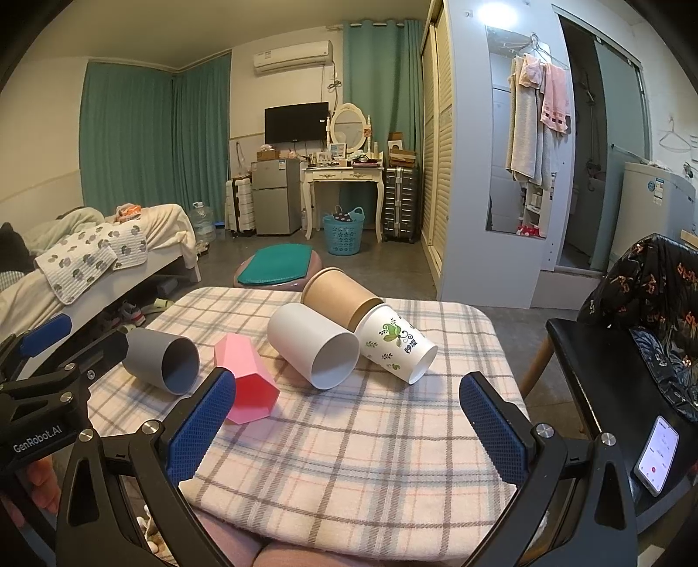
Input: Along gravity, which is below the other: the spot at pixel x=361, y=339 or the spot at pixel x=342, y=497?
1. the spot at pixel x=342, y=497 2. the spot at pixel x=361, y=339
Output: 1
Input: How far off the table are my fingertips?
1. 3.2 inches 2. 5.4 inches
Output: 2
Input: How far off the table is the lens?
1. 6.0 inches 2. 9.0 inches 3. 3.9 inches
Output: 2
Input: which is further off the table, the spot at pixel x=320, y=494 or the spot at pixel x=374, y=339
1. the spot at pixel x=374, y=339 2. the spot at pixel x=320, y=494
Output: 1
